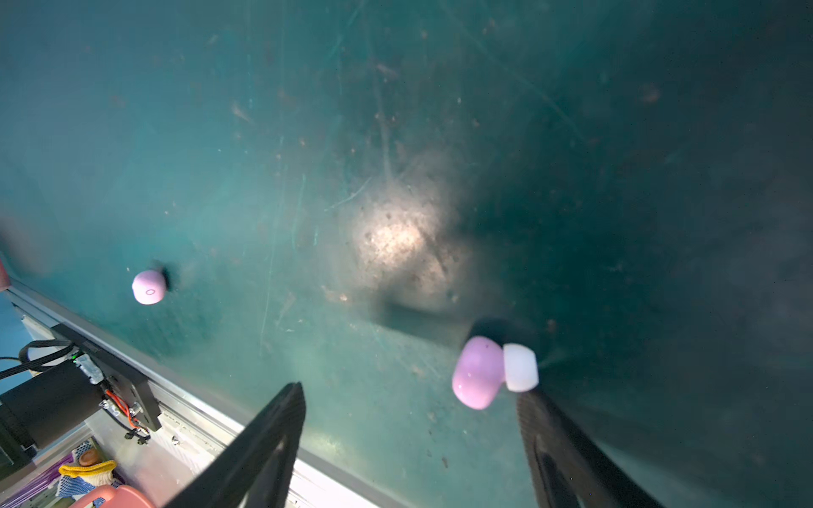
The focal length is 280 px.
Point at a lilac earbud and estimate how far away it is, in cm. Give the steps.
Position in the image: (148, 282)
Endpoints: (149, 270), (149, 304)
Size in pixels = 304 - 270 = 34 px
Physical size ≈ 2.0 cm
Depth = focal length * physical size / size in pixels = 280 * 2.0 / 34 = 16.5 cm
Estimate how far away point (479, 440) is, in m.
0.112
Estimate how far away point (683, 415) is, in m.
0.076
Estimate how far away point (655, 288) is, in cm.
6.9
